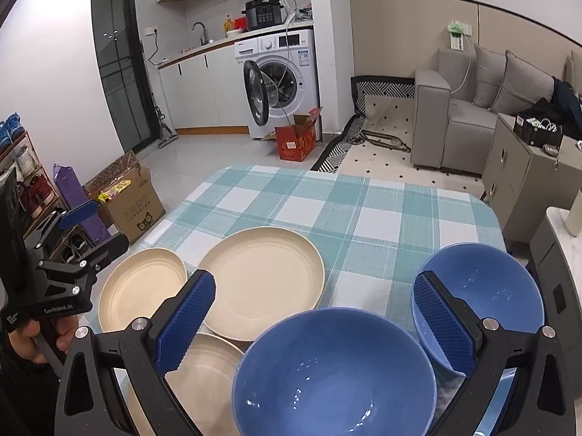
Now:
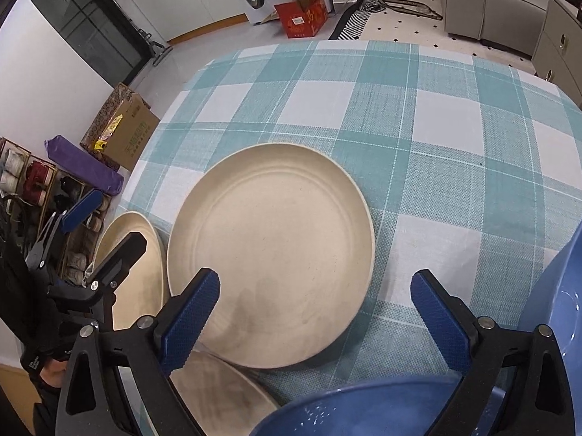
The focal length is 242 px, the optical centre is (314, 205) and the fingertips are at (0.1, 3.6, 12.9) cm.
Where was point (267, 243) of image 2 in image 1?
[261, 282]
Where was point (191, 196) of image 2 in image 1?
[212, 250]
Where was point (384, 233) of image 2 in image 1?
[331, 280]
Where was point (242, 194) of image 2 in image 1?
[248, 254]
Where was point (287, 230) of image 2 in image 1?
[273, 277]
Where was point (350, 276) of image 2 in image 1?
[308, 302]
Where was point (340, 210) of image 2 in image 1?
[308, 268]
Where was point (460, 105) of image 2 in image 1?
[388, 215]
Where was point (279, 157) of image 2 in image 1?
[276, 236]
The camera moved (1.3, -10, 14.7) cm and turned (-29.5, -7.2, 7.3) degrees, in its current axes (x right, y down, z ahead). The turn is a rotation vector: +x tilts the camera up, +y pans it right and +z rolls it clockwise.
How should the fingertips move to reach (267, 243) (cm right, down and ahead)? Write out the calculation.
In image 1: (261, 282)
Lens distortion: too large to triangulate
Depth by eye ~ 21.7 cm
Right of the camera = (x - centre x) * depth / focal length = (267 - 314) * 21.7 / 242 = -4.2 cm
Down from the camera = (y - centre y) * depth / focal length = (243 - 205) * 21.7 / 242 = 3.4 cm
From the fingertips = (right, down, depth) - fingertips = (-4.2, 3.4, 21.7) - (0.1, 3.6, 12.9) = (-4.3, -0.2, 8.8) cm
If I closed now, would that point be between the fingertips? no
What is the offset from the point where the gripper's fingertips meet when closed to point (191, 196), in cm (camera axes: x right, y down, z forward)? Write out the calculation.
In image 1: (212, 250)
Lens distortion: too large to triangulate
Depth by eye ~ 23.0 cm
Right of the camera ~ -13.0 cm
Down from the camera ~ -0.9 cm
From the fingertips = (right, down, depth) - fingertips = (-13.0, -0.9, 23.0) - (0.1, 3.6, 12.9) = (-13.1, -4.5, 10.1) cm
If I closed now, would that point be between the fingertips? no
